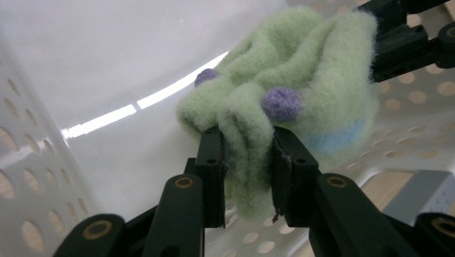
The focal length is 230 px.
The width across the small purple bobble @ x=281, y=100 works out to 1.4 cm.
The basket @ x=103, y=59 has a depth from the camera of 13.6 cm.
